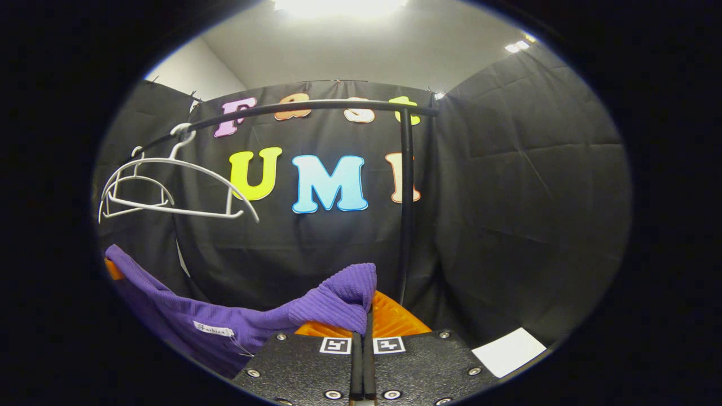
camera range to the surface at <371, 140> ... 102.1 centimeters
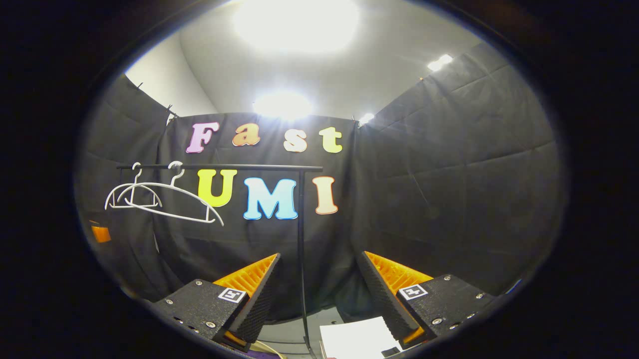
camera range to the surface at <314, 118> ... 143.1 centimeters
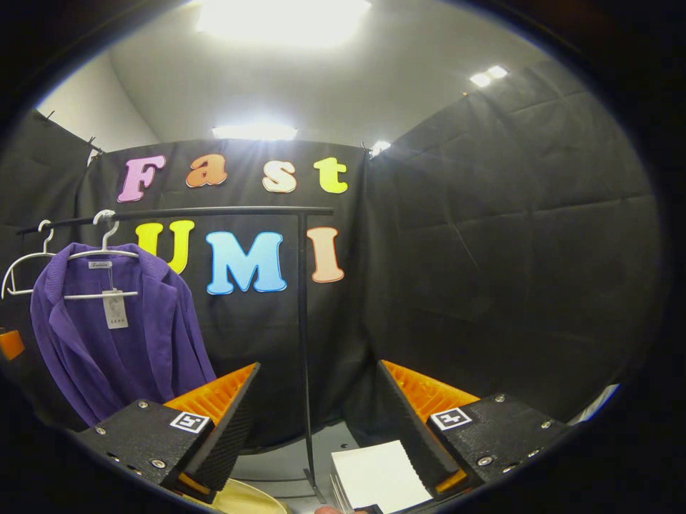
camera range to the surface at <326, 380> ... 113.7 centimeters
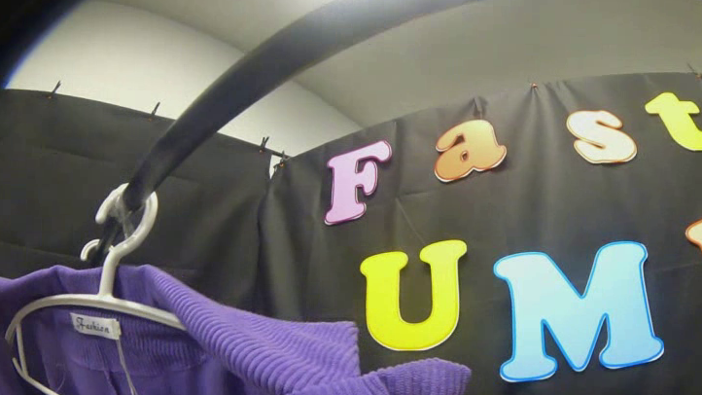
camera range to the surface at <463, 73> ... 243.4 centimeters
